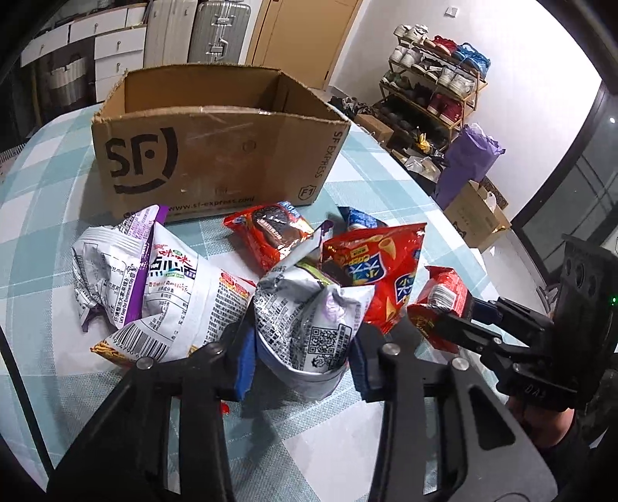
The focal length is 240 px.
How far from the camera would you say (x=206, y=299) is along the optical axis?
10.5 cm

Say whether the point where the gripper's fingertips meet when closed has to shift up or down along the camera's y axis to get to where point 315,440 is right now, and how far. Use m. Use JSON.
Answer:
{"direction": "down", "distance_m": 0.091}

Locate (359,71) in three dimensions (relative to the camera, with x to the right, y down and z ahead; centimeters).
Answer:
(55.7, -167.4, 184.8)

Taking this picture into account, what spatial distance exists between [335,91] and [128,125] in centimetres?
262.4

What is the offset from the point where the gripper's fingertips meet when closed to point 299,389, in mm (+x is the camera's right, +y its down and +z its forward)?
(-1, 31, -39)

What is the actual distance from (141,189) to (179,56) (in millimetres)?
1557

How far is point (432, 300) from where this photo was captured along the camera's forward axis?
0.470 feet

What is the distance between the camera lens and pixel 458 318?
128mm

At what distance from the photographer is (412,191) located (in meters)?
0.343

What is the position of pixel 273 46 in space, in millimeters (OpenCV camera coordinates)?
(-265, -1759, 1594)

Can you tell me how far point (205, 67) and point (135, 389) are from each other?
0.293 m

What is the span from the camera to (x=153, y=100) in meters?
0.200

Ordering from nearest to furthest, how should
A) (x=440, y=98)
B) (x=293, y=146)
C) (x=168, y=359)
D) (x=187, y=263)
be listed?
(x=168, y=359) → (x=187, y=263) → (x=293, y=146) → (x=440, y=98)

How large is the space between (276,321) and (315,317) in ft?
0.053

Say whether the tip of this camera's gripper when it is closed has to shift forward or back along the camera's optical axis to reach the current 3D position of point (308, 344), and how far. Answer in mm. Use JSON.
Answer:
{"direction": "back", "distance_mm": 45}

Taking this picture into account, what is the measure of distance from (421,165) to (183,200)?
1.119 meters

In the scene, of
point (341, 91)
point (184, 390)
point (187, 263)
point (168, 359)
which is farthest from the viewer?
point (341, 91)

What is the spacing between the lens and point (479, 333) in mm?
117

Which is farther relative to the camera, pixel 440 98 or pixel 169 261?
pixel 440 98

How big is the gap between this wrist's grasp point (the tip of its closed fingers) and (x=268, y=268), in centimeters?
4.7

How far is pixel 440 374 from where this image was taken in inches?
2.36

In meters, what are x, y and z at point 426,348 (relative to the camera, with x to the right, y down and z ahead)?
(0.111, 0.095, 0.176)

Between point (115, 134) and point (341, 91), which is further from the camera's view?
point (341, 91)

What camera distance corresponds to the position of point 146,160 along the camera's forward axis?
0.410 ft

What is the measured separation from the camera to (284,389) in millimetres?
130

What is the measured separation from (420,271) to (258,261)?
172 mm

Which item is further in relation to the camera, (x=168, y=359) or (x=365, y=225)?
(x=365, y=225)
